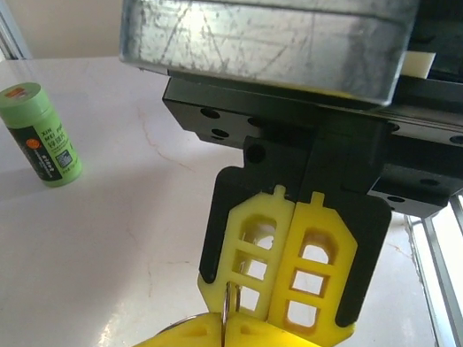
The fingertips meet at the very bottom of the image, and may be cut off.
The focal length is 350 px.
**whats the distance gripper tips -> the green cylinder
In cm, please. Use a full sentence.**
The gap between the jaw tips and the green cylinder is about 33.7 centimetres.

